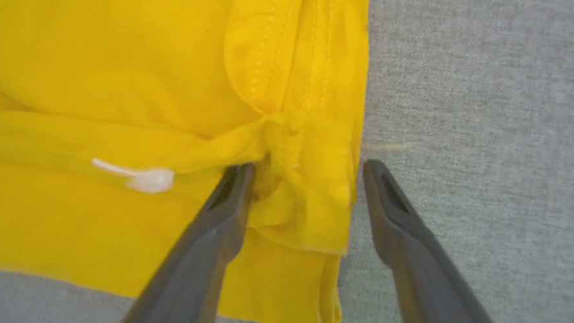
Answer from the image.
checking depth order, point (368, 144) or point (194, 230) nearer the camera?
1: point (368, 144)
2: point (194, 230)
2
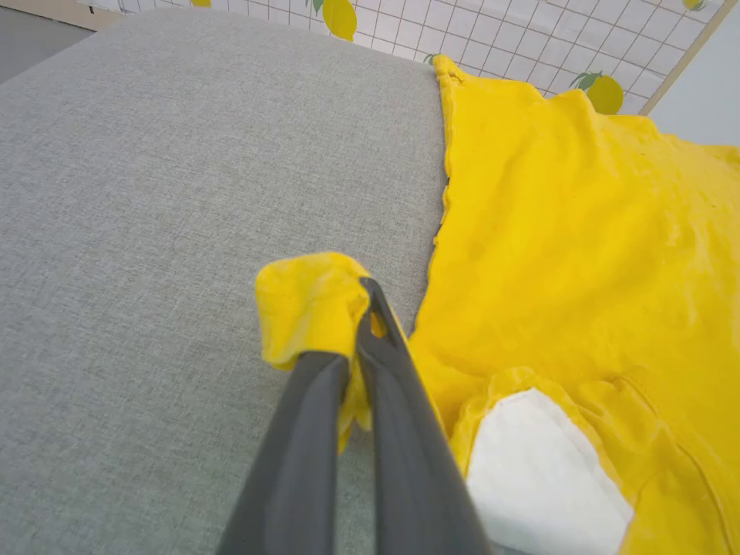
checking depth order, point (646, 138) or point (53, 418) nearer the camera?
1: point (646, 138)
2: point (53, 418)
2
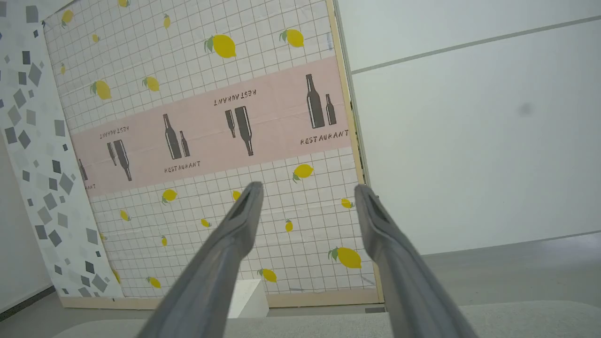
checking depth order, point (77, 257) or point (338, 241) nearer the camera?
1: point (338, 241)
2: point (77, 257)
1
